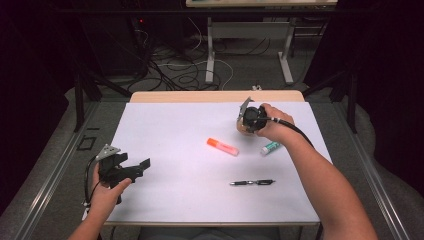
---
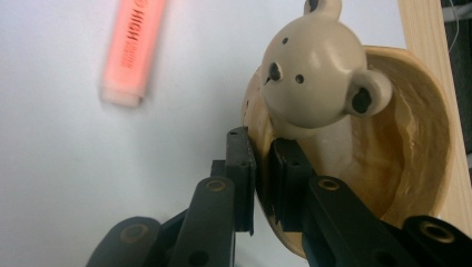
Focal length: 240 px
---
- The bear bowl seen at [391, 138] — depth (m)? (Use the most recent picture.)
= 0.112
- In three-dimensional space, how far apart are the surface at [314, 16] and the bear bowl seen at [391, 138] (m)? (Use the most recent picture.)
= 0.075
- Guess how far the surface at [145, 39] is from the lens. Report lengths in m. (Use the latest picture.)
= 0.149
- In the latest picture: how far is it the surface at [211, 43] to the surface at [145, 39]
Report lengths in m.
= 0.048
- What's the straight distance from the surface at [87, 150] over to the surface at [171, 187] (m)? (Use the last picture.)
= 0.058
